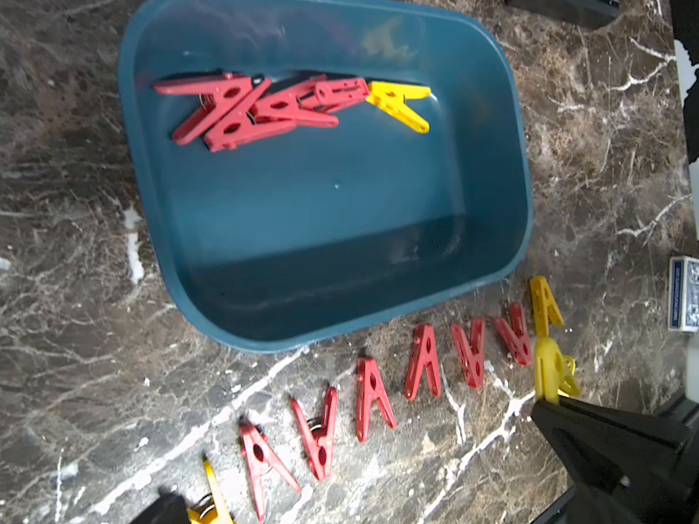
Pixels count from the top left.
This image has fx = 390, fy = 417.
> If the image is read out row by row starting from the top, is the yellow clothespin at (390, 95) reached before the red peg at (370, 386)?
yes
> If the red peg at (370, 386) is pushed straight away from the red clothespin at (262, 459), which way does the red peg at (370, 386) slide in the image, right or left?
right
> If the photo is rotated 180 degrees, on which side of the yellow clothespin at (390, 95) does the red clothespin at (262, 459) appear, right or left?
right
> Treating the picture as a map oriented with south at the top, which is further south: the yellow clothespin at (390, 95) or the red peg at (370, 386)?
the yellow clothespin
